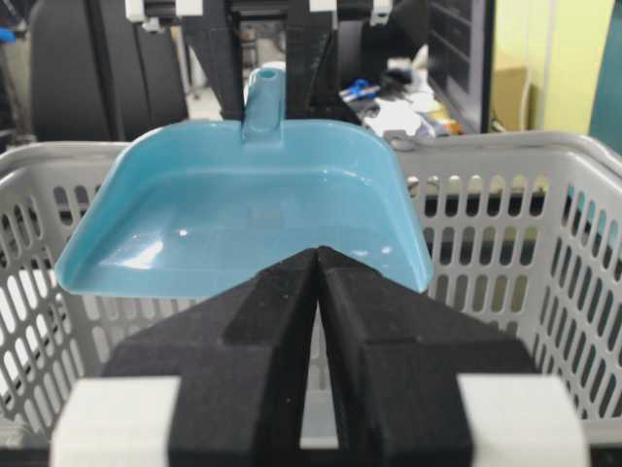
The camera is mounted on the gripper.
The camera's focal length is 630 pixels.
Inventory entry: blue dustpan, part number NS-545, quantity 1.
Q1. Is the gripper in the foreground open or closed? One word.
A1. Closed

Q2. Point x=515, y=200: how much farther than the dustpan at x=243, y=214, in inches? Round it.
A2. Just about 7 inches.

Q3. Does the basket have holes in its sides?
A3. Yes, the basket's sides are full of slots.

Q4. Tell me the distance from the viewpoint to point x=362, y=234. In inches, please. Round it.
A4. About 11 inches from the camera.

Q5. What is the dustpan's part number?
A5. The dustpan's part number is NS-545.

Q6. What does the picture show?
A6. A light blue dustpan is held up over a grey plastic basket with slotted sides, with a cluttered room behind it and a black gripper with white pads in the foreground.

